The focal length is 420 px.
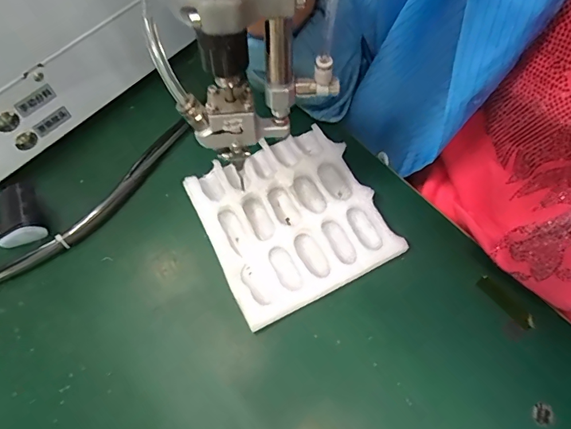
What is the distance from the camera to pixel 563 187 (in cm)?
27.7

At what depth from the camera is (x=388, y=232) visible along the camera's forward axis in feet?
1.037

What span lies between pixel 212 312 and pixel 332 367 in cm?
9.4

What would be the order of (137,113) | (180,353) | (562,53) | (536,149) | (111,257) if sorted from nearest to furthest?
(562,53)
(536,149)
(180,353)
(111,257)
(137,113)

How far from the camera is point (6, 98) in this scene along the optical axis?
30.4 cm

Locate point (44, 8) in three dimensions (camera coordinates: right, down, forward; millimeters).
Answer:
(-162, -138, 285)

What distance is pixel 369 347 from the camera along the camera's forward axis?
0.989 ft

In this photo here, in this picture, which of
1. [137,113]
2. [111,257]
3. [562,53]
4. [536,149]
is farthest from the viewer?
[137,113]

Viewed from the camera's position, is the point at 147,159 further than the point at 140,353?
Yes

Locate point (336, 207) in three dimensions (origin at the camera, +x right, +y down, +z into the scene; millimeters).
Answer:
(39, -6, 326)

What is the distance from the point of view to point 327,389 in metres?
0.292

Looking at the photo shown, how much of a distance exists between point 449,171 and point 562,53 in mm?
156

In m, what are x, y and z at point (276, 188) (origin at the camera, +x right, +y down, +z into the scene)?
(-0.007, -0.021, 0.348)

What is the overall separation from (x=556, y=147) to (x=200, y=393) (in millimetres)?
279

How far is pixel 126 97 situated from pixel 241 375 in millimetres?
263

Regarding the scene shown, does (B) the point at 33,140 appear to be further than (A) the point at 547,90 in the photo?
Yes

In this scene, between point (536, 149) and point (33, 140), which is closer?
point (536, 149)

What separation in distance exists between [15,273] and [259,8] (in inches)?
11.18

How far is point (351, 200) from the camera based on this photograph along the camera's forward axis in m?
0.330

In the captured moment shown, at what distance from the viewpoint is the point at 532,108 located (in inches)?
10.09

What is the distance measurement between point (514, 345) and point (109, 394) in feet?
0.966

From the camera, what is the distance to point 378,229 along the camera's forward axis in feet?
1.052

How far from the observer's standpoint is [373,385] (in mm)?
291
